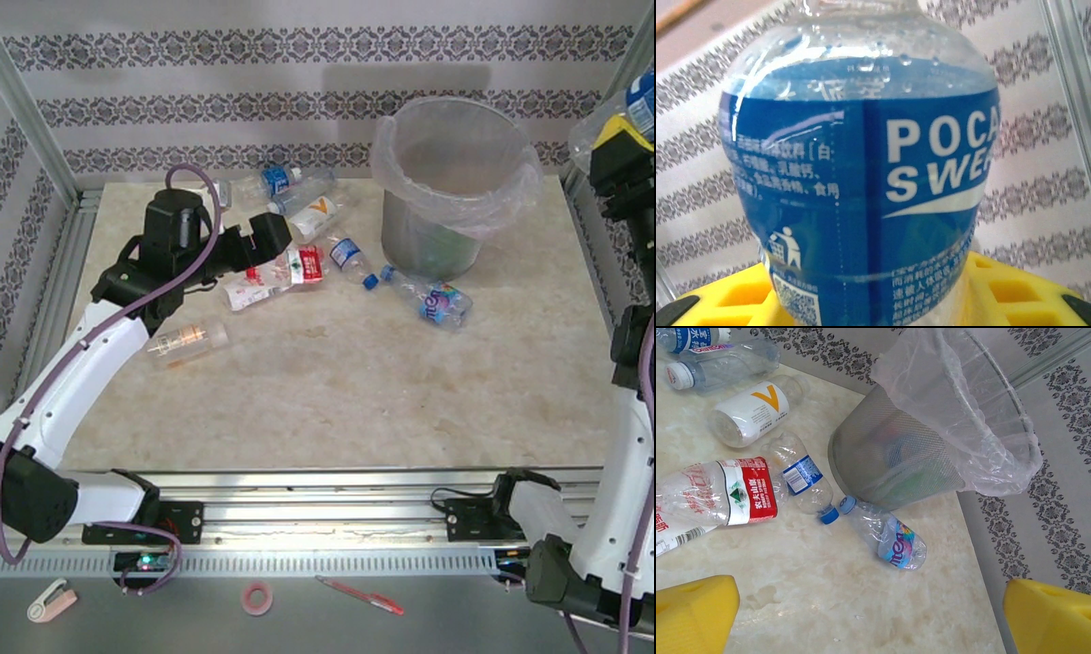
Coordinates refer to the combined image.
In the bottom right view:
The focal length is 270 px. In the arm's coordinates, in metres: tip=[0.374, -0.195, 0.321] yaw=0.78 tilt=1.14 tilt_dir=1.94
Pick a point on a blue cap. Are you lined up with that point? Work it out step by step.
Blue cap: pixel (848, 504)
Spot straight below the gripper: (689, 628)
Gap right in the image ≈ 0.171 m
Gap up in the image ≈ 0.195 m
Image right, in the arm's axes = (cos(yaw), sin(yaw)) = (cos(0.78), sin(0.78)) = (0.711, 0.703)
Image up, in the arm's axes = (-sin(yaw), cos(yaw)) = (-0.703, 0.711)
Move = gap right × image right + gap up × image up = 0.171 × (0.711, 0.703) + 0.195 × (-0.703, 0.711) = (-0.016, 0.259) m
Goal = tip + move = (0.374, -0.195) + (-0.016, 0.259) = (0.358, 0.064) m
Distance to move = √((-0.016)² + 0.259²) = 0.259 m
Lined up (within 0.02 m)? 0.259 ≥ 0.02, so no
